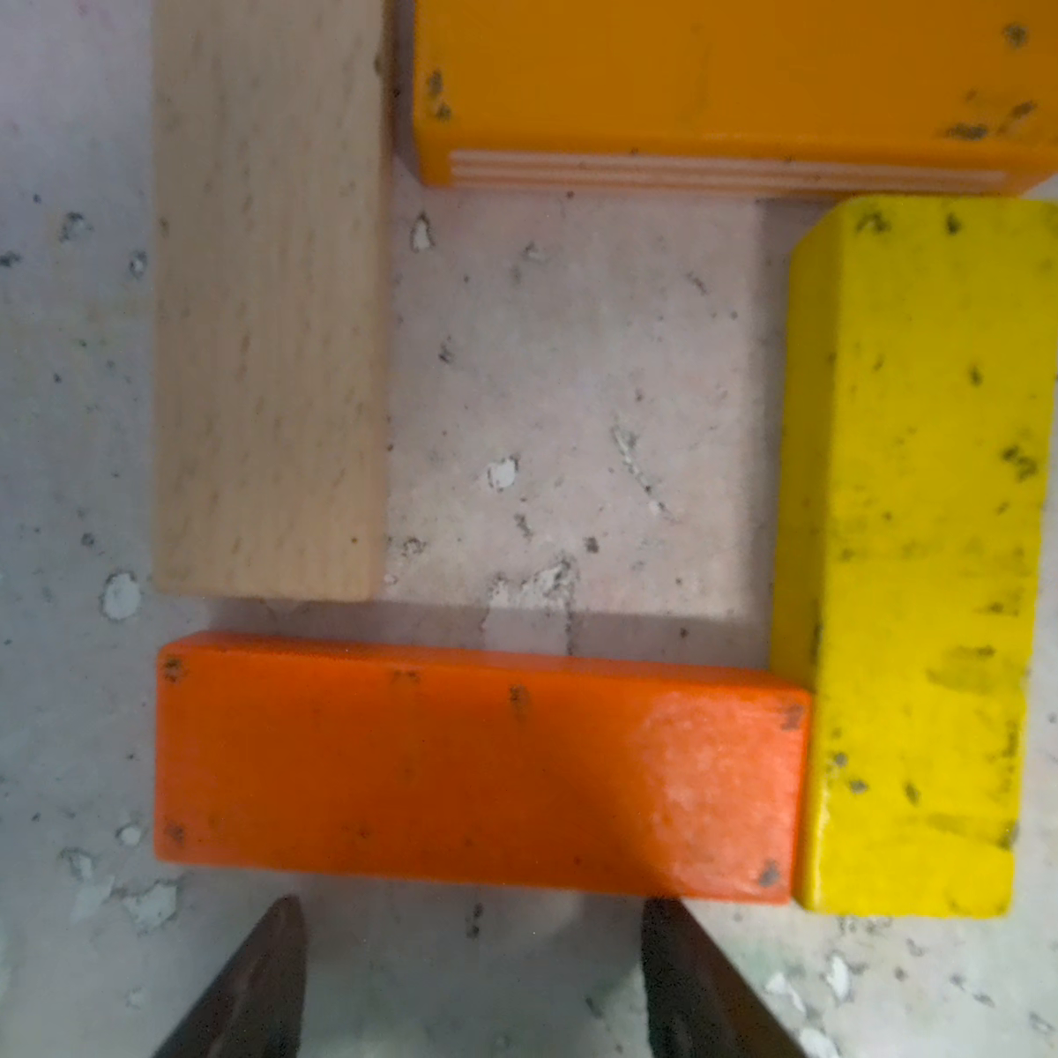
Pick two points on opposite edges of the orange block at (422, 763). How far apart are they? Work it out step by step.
Real size ≈ 8.8 cm
Opposite edges: (156, 745), (803, 790)
Size in the image = √((803 − 156)² + (790 − 745)²) = 649 px
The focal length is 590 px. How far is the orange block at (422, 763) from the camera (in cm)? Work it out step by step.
Distance = focal length × real size / size in the image = 590 × 8.8 / 649 = 8.0 cm
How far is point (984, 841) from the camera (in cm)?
8.0
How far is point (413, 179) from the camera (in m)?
0.09
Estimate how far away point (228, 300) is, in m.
0.07
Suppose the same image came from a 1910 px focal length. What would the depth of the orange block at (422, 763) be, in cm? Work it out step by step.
Distance = focal length × real size / size in the image = 1910 × 8.8 / 649 = 25.9 cm
